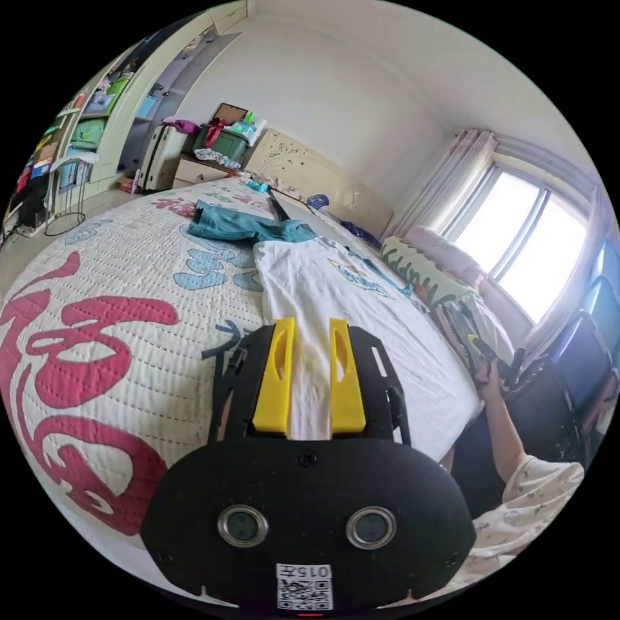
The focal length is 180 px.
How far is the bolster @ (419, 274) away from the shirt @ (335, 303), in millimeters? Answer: 2385 millimeters or so.
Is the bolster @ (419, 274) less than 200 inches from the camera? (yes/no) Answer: Yes
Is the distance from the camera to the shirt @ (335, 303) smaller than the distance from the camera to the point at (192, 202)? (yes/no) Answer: Yes
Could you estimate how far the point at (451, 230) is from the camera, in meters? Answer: 3.352 meters, roughly.
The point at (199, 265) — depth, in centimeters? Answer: Estimated at 39.3 centimeters.
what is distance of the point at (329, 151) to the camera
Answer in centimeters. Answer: Depth: 316.6 centimeters.
